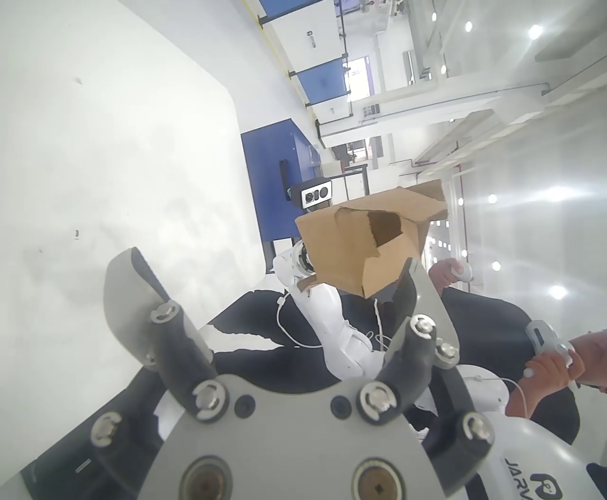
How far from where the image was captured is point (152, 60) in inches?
15.77

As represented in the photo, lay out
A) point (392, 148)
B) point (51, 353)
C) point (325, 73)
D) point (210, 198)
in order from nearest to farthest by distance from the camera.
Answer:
1. point (51, 353)
2. point (210, 198)
3. point (325, 73)
4. point (392, 148)

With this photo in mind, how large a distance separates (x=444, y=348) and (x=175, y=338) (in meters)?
0.091

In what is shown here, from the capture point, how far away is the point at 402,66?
522.7 centimetres

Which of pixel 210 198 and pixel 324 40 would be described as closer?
pixel 210 198

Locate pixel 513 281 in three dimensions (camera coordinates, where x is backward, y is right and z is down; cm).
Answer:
(-467.9, 476.1, 68.1)

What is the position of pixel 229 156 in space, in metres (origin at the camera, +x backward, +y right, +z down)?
(-0.635, -0.185, -0.262)

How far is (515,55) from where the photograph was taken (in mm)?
3646

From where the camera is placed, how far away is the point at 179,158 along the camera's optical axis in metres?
0.448

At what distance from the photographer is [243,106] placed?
234.3 centimetres

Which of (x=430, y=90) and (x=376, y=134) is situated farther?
(x=376, y=134)

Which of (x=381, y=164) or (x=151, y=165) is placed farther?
(x=381, y=164)

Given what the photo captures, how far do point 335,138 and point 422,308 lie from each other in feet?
21.764

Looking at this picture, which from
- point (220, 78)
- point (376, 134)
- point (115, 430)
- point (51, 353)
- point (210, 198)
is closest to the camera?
point (115, 430)

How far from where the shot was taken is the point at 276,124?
774 mm

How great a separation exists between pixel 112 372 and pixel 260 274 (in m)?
0.473

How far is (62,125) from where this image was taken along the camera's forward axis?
0.834ft

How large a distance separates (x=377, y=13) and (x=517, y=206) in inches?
207.49

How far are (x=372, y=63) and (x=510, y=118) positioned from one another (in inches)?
128.27

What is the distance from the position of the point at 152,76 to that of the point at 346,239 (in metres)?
0.486

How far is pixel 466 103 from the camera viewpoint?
177.48 inches

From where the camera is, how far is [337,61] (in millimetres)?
4003

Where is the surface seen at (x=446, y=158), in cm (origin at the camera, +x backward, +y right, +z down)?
(-608.8, 416.2, -252.3)
